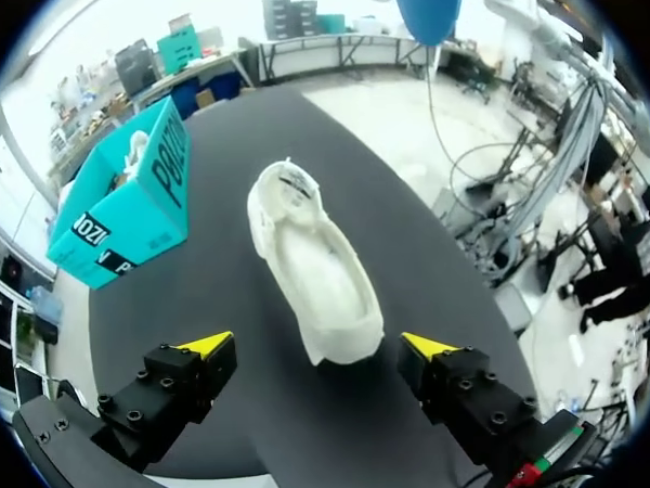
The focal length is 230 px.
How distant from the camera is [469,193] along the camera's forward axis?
92.5 centimetres

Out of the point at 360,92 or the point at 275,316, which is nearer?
the point at 275,316

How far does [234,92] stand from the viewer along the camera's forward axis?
2009 millimetres

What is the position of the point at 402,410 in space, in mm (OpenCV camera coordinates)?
(95, 198, 210)

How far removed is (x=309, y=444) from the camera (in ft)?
0.633

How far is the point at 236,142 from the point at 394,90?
2.775m

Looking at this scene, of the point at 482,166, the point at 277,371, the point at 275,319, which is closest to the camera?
the point at 277,371

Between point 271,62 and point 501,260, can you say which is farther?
point 271,62

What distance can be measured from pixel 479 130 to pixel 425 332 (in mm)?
2755

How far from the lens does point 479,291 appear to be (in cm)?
28.3

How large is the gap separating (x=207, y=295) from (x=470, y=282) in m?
0.391

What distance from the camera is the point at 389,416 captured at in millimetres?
207

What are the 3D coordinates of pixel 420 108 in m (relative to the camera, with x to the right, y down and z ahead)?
(1.088, -1.526, 2.097)

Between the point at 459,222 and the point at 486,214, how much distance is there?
15.4cm

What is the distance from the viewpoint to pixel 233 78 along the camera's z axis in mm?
1899

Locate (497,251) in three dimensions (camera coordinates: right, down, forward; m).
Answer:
(0.853, 0.027, 0.894)

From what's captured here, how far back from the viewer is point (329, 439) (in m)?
0.196

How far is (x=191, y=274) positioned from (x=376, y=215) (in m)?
0.310

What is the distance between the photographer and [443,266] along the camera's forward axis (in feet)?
1.008

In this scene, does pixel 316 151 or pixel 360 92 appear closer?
pixel 316 151

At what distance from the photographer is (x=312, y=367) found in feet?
0.807

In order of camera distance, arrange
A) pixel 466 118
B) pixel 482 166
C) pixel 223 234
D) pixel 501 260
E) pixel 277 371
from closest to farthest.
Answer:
pixel 277 371
pixel 223 234
pixel 501 260
pixel 482 166
pixel 466 118

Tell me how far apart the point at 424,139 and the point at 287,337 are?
6.734 ft
